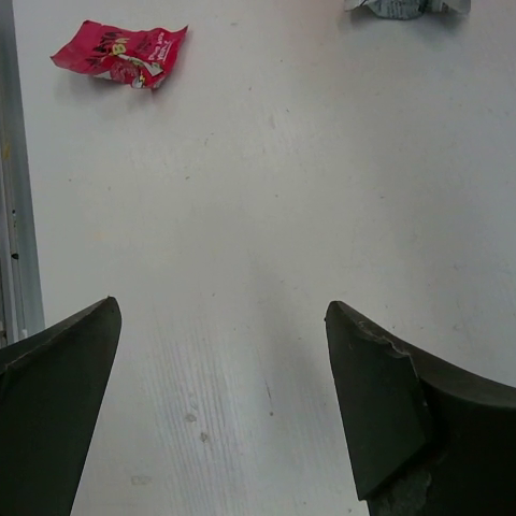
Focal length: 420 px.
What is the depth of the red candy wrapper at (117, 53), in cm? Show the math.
True size ~ 9.6 cm
Endpoints: (60, 50), (175, 58)
Size in pixels = sqrt((175 - 60)**2 + (58 - 50)**2) = 115 px
Depth = focal length * true size / size in pixels = 420 * 9.6 / 115 = 35.1 cm
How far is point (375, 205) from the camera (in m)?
0.299
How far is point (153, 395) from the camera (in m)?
0.294
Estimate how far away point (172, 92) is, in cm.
35.3
